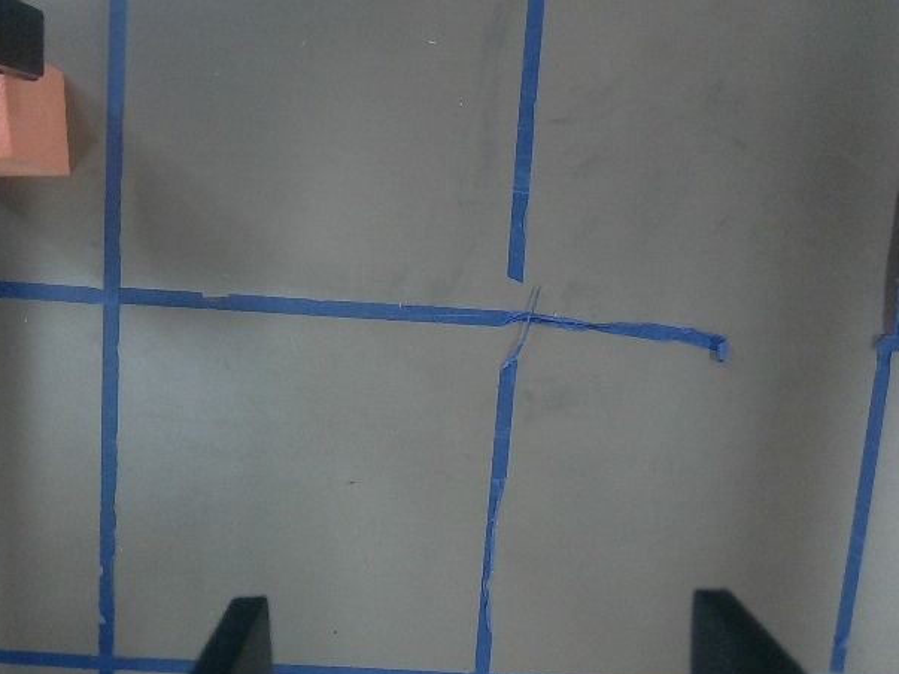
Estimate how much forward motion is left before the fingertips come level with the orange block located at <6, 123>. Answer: Roughly 20.2cm.
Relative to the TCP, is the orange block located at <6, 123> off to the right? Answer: no
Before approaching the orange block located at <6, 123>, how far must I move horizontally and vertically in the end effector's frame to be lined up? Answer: Left by 22.5cm / up by 15.7cm.
